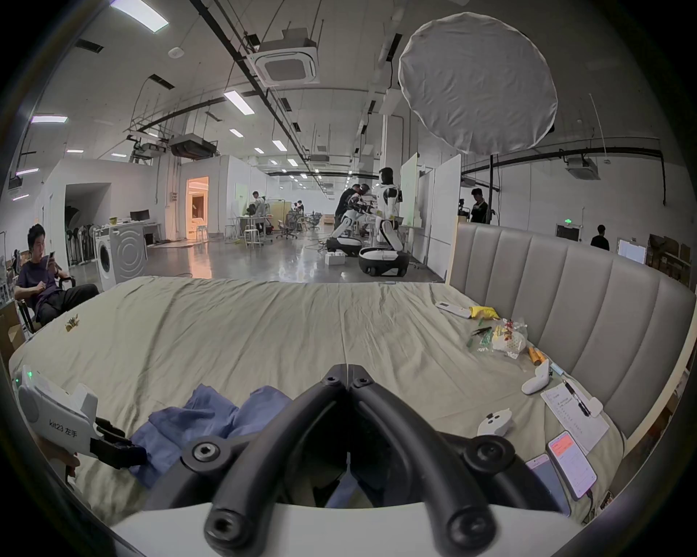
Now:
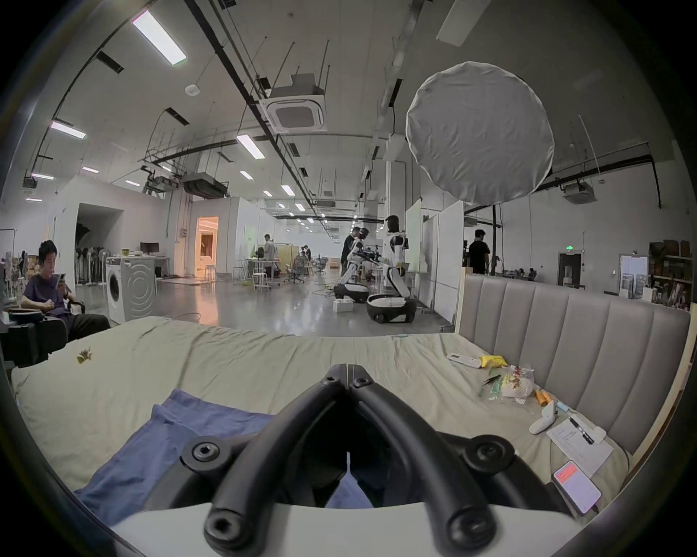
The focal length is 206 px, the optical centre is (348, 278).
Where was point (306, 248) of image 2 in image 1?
[299, 204]
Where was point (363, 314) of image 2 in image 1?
[355, 268]
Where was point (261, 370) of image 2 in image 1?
[239, 314]
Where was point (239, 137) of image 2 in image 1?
[226, 94]
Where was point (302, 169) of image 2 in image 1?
[294, 124]
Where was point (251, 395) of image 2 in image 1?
[225, 338]
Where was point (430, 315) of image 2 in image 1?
[423, 271]
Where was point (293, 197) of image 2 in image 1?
[285, 152]
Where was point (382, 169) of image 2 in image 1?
[378, 123]
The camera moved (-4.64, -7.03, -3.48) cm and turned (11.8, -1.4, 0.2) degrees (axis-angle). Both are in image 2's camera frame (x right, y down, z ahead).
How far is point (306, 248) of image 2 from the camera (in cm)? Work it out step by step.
In image 1: (299, 204)
Lens distortion: small
Without the rotation = (299, 204) rotated by (-11.8, 1.4, -0.2) degrees = (306, 250)
Shift in y = 250 - 248 = 2 px, too small to triangulate
Depth by eye ≈ 700.2 cm
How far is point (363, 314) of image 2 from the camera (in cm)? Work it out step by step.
In image 1: (355, 268)
Lens distortion: small
Without the rotation = (355, 268) rotated by (-11.8, 1.4, -0.2) degrees = (360, 311)
Shift in x = 360 - 363 = -3 px, too small to triangulate
Depth by eye ≈ 331.2 cm
